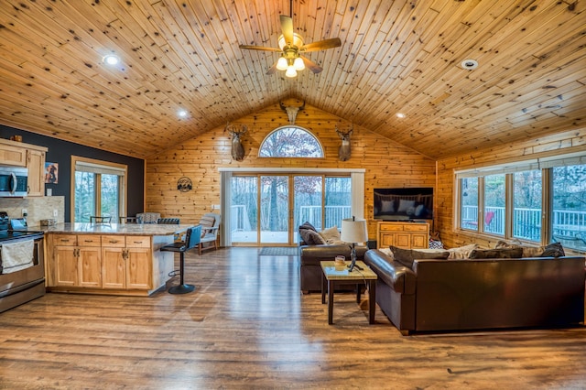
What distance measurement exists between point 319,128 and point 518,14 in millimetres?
4957

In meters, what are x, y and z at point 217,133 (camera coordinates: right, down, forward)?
(-2.07, -1.70, 7.21)

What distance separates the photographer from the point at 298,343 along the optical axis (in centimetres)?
259

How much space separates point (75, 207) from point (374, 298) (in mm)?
5712

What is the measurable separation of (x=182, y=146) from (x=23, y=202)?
3.66 m

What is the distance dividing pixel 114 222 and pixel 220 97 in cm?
402

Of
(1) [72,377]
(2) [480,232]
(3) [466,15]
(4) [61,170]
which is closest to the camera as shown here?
(1) [72,377]

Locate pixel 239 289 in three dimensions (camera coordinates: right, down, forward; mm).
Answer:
(-829, 1466, 4066)

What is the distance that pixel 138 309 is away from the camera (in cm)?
335

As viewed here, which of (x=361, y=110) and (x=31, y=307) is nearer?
(x=31, y=307)

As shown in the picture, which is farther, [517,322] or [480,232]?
[480,232]

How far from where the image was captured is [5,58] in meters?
2.78

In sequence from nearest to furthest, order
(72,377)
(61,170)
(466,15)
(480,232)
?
(72,377), (466,15), (61,170), (480,232)

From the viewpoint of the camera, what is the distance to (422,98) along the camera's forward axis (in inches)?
175

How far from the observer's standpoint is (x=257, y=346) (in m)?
2.55

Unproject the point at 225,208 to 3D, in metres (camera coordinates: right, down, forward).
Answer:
(-1.84, 0.36, 7.20)

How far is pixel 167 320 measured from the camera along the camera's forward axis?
10.0 feet

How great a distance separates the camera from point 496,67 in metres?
3.14

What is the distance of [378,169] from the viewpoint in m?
7.21

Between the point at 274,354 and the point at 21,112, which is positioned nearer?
the point at 274,354

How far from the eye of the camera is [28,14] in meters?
2.43

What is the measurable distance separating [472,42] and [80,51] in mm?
4443

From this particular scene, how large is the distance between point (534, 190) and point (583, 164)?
1.00 m
